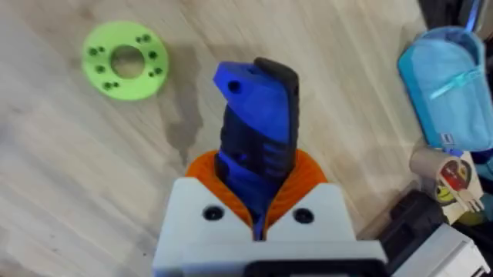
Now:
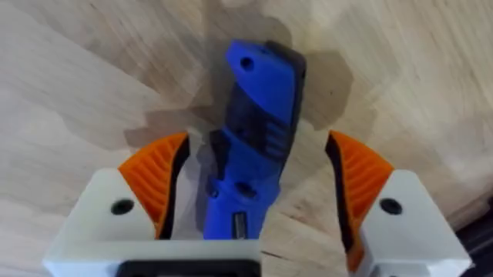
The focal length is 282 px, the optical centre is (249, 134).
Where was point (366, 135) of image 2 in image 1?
[329, 149]
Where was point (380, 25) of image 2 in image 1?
[336, 96]
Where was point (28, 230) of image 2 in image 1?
[151, 176]
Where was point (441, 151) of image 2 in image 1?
[363, 168]
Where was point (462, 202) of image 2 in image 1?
[377, 210]
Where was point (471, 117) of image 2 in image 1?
[374, 149]
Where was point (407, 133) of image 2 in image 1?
[347, 152]
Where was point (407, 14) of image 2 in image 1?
[346, 93]
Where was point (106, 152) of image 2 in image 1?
[215, 132]
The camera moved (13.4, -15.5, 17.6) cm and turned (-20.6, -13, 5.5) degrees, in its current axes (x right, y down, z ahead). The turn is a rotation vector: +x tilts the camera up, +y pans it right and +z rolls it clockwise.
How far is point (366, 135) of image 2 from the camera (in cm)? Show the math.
Match in image 1: (329, 149)
Lens distortion: small
With the camera's turn undone = (329, 149) rotated by (20.6, 13, -5.5) degrees = (408, 28)
Disparity in y = 28 - 135 = -107 px
Pixels from centre = 28 - 134 = -106 px
Depth = (focal length · move down - pixels from centre · move ahead) / disparity = (282 · (-15.5) - (-106) · 17.6) / (-107) = (-4371 - (-1865.6)) / (-107) = -2505.4 / (-107) = 23.4 cm
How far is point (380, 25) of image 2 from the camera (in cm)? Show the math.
Match in image 1: (336, 96)
Lens distortion: small
With the camera's turn undone = (336, 96) rotated by (20.6, 13, -5.5) degrees = (421, -44)
Disparity in y = -44 - 25 = -69 px
Pixels from centre = -44 - 134 = -178 px
Depth = (focal length · move down - pixels from centre · move ahead) / disparity = (282 · (-15.5) - (-178) · 17.6) / (-69) = (-4371 - (-3132.8)) / (-69) = -1238.2 / (-69) = 17.9 cm
